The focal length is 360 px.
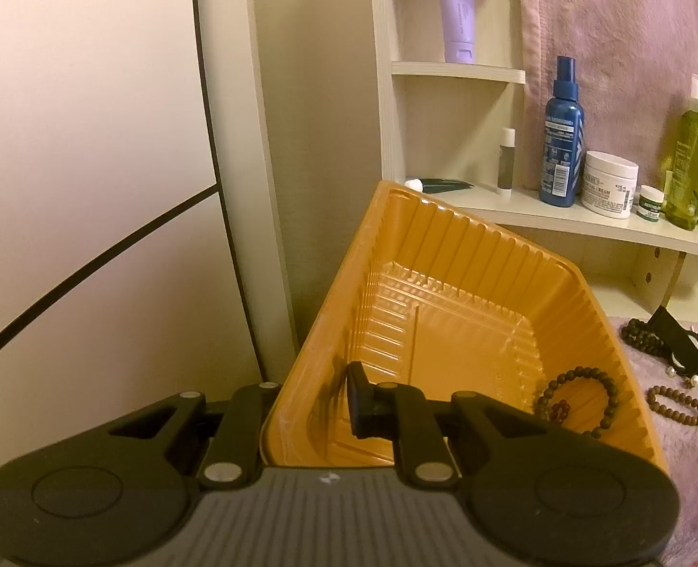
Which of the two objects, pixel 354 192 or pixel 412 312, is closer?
pixel 412 312

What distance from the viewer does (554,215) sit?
0.303 meters

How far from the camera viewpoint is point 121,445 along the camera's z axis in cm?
5.9

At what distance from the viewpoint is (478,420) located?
0.075 metres

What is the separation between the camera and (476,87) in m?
0.334

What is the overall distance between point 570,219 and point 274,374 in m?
0.507

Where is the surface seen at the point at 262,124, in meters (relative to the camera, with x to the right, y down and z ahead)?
(-0.101, -0.188, 0.384)

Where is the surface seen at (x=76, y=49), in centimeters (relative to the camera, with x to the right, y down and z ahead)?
(-22.2, -19.4, 18.0)

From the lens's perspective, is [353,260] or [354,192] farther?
[354,192]

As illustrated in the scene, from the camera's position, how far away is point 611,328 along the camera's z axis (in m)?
0.224

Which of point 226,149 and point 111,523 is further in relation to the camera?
point 226,149

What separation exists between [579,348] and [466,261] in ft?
0.427

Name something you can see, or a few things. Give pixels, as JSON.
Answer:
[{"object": "dark beaded bracelet", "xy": [580, 396]}]

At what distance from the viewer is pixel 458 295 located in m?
0.318

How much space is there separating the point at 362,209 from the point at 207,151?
0.694 ft

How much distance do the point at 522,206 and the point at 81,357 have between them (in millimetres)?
437

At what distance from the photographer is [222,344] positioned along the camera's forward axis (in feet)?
1.521

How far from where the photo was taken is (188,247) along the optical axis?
14.87 inches
